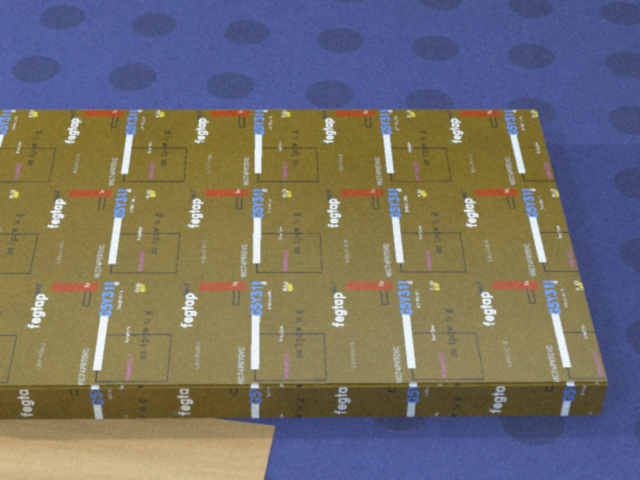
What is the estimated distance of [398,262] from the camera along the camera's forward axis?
49.6 cm

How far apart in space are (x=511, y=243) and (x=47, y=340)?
0.598ft

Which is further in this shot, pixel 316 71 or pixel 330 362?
pixel 316 71

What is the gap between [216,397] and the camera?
451 mm

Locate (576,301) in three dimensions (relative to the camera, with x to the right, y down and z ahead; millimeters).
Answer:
(96, 23, 482)

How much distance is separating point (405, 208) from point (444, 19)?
176 millimetres

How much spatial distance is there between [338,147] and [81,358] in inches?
6.13

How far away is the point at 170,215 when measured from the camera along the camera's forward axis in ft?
1.688

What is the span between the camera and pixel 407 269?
1.619ft

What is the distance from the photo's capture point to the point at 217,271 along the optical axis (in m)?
0.490

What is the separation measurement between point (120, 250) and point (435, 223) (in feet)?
0.410

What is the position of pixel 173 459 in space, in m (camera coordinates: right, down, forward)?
(-0.051, 0.076, 0.444)

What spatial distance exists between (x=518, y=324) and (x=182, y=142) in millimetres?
170

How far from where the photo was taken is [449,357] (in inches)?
18.07

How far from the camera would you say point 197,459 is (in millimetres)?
444

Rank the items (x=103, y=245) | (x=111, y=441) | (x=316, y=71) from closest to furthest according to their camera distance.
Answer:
(x=111, y=441), (x=103, y=245), (x=316, y=71)

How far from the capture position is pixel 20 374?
0.449 metres

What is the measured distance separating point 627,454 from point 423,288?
0.315 feet

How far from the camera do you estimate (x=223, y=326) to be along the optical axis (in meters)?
0.468

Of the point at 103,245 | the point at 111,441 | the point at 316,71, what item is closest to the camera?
the point at 111,441

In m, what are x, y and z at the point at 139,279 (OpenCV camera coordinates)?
(-0.068, 0.015, 0.486)
